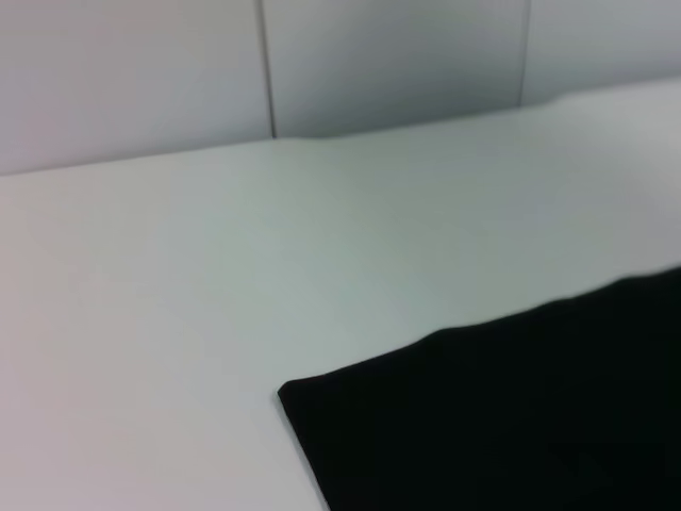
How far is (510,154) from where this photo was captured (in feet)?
2.27

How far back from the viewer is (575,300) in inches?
18.44

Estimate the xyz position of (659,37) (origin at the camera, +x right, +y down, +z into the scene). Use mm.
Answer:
(446, -304, 896)

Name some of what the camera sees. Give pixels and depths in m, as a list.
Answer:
- shirt (511,416): 0.376 m
- table (214,277): 0.514 m

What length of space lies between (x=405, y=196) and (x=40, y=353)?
345 millimetres

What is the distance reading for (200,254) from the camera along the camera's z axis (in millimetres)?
544

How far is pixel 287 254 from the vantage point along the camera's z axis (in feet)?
1.77

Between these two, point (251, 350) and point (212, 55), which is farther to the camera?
point (212, 55)

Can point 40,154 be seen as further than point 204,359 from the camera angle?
Yes

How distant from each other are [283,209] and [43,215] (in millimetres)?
229

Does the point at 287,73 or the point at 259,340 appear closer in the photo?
the point at 259,340

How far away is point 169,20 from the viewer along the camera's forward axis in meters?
0.68

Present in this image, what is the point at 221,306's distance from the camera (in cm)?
48.0

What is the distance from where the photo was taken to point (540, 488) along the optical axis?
1.094 feet

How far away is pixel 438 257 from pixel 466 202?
0.10 metres

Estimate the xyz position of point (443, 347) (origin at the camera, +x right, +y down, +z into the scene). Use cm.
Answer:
(7.3, 5.8, 42.9)

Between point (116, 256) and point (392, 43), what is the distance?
16.58 inches

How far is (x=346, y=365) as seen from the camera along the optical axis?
0.42 m
